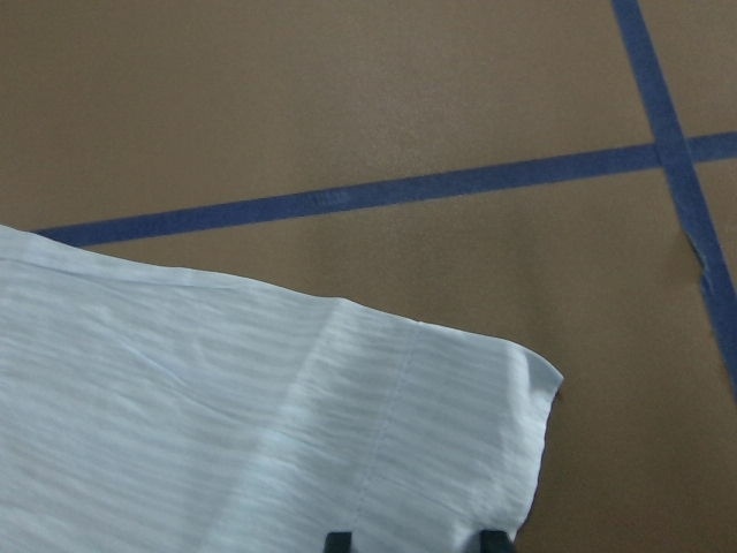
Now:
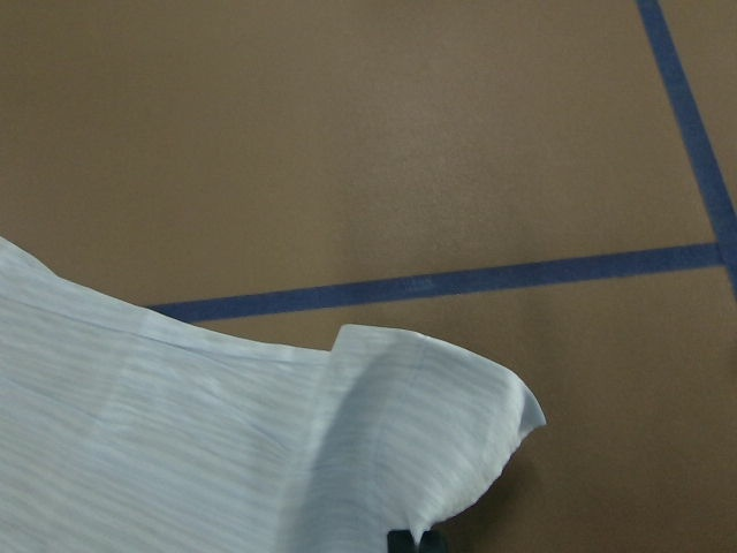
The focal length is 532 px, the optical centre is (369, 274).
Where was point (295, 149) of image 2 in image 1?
[202, 56]
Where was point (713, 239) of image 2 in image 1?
[651, 139]
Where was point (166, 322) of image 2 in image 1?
[52, 247]
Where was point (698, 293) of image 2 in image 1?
[634, 197]
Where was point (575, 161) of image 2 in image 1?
[506, 62]
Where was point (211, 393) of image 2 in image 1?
[101, 322]
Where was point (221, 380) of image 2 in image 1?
[113, 308]
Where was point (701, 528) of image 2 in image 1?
[633, 443]
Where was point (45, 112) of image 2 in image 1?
out of view
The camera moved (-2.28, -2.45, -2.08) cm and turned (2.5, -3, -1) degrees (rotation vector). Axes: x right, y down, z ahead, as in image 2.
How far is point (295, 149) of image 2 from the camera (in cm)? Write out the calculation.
In image 1: (202, 56)
Lens distortion: small
Corrected for the turn = (202, 56) rotated by (-2.5, 3, 1) degrees = (238, 83)
Disparity in y = 83 - 149 = -66 px
Pixels from centre = 83 - 274 = -191 px
Depth = (focal length * move down - pixels from centre * move ahead) / disparity = (532 * (-2.45) - (-191) * (-2.08)) / (-66) = (-1303.4 - 397.28) / (-66) = -1700.68 / (-66) = 25.8 cm
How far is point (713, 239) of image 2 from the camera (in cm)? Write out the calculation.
In image 1: (651, 139)
Lens distortion: small
Corrected for the turn = (651, 139) rotated by (-2.5, 3, 1) degrees = (687, 165)
Disparity in y = 165 - 239 = -74 px
Pixels from centre = 165 - 274 = -109 px
Depth = (focal length * move down - pixels from centre * move ahead) / disparity = (532 * (-2.45) - (-109) * (-2.08)) / (-74) = (-1303.4 - 226.72) / (-74) = -1530.12 / (-74) = 20.7 cm
